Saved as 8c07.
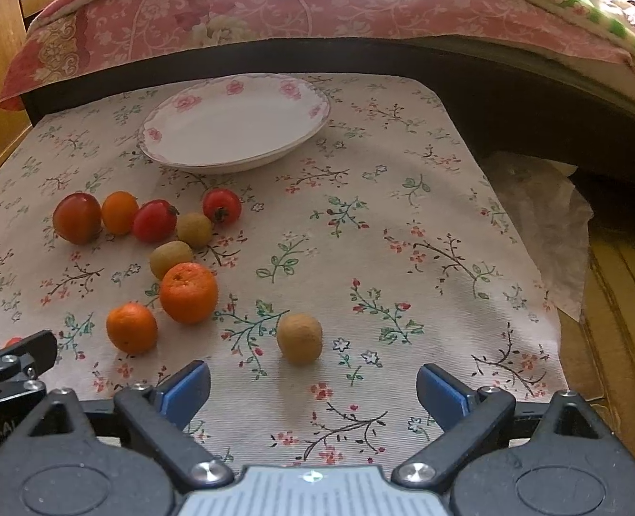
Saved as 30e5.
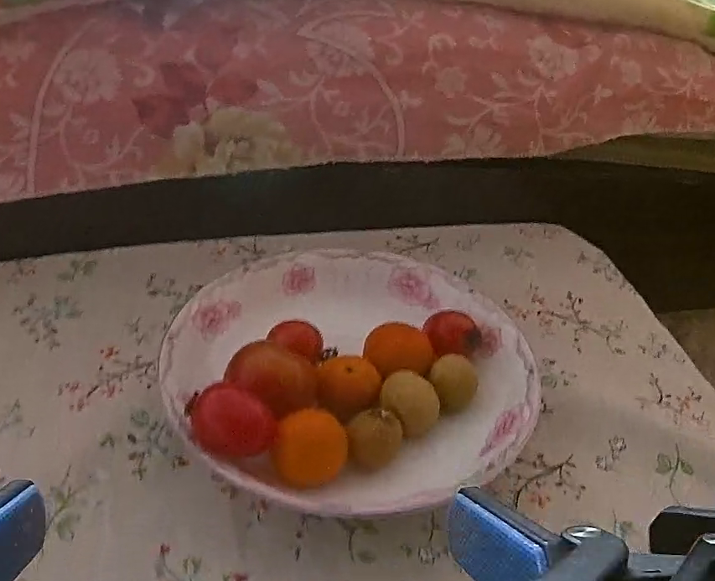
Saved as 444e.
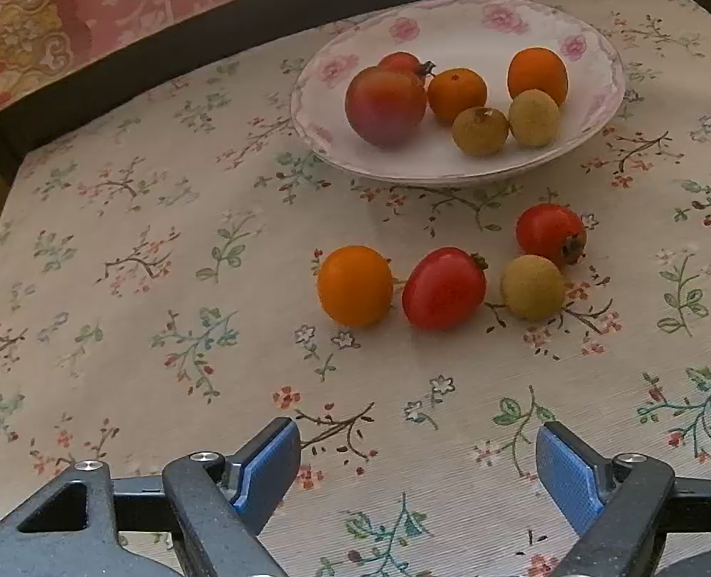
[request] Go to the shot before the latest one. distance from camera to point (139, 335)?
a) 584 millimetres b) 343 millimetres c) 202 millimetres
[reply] b) 343 millimetres
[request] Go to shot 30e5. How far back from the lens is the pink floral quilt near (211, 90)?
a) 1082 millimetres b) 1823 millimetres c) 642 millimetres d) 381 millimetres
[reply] d) 381 millimetres
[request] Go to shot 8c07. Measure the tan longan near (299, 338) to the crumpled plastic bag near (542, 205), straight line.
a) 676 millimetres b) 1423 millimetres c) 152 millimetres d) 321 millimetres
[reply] a) 676 millimetres
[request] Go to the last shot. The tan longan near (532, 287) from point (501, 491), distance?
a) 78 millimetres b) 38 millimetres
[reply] a) 78 millimetres
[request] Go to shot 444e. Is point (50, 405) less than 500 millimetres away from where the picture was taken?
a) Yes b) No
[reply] a) Yes
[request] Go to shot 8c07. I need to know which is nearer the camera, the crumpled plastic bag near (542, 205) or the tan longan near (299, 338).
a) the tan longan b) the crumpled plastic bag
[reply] a) the tan longan
